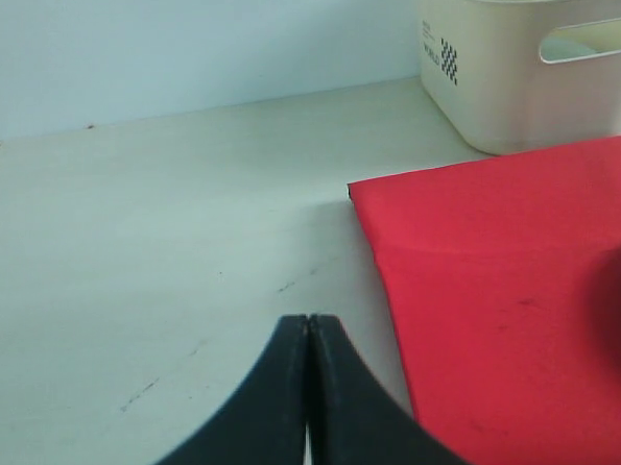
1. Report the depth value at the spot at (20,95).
628 mm
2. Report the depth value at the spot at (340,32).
606 mm
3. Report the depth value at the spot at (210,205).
477 mm
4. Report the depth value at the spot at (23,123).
652 mm
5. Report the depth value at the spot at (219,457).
65 mm
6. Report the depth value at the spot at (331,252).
400 mm
